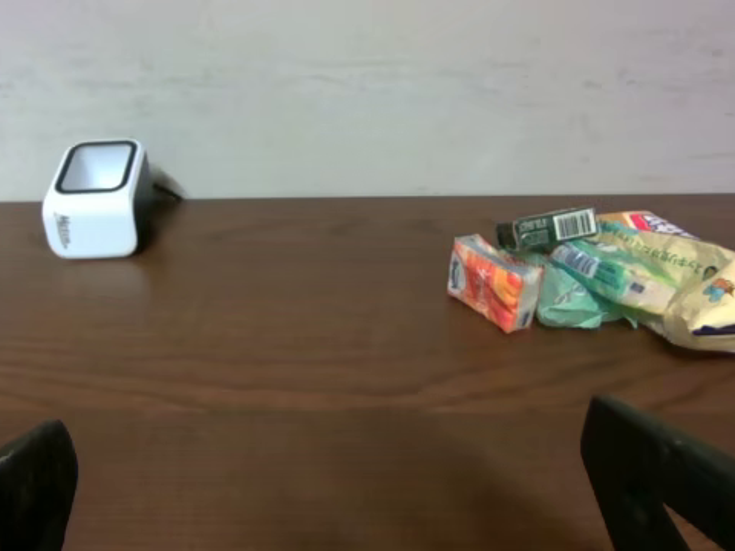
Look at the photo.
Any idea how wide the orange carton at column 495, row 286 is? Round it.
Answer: roughly 5 centimeters
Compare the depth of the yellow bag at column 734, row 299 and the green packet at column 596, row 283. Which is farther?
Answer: the green packet
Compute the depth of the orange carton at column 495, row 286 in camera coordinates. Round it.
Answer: roughly 37 centimeters
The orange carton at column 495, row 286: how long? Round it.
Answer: roughly 7 centimeters
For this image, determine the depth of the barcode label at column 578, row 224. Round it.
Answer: roughly 38 centimeters
